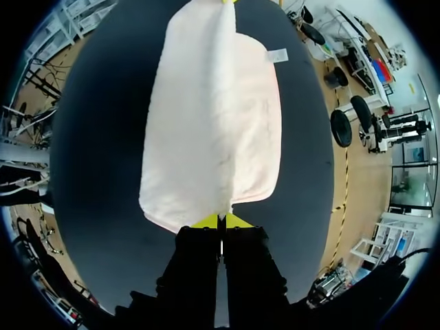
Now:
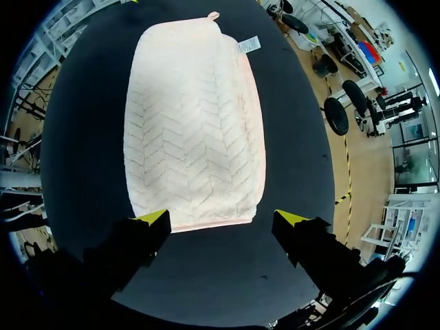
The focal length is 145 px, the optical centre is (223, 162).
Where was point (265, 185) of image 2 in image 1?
[276, 184]
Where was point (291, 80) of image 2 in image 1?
[308, 90]
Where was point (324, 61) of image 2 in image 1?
[336, 73]
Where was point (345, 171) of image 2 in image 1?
[343, 182]
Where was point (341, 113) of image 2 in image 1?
[346, 126]
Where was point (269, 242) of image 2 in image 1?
[271, 237]
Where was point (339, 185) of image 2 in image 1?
[337, 194]
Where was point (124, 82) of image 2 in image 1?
[150, 66]
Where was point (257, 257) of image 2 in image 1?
hidden
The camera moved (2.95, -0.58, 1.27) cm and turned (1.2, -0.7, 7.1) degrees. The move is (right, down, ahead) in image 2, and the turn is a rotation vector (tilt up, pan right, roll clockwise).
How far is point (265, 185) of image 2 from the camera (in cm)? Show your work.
Match in image 1: (276, 184)
Lens distortion: small
Corrected for the turn = (276, 184) rotated by (-1.2, 0.7, -7.1) degrees = (281, 180)
Disparity in x = 281 - 265 = 16 px
Pixels from centre = 281 - 223 = 58 px
Depth = (focal length × move right - pixels from centre × move ahead) / disparity = (145 × 2.95 - 58 × 1.27) / 16 = (427.75 - 73.66) / 16 = 354.09 / 16 = 22.1 cm
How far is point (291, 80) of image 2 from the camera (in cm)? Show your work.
Match in image 1: (308, 90)
Lens distortion: too large to triangulate
Depth by eye ≈ 24.8 cm
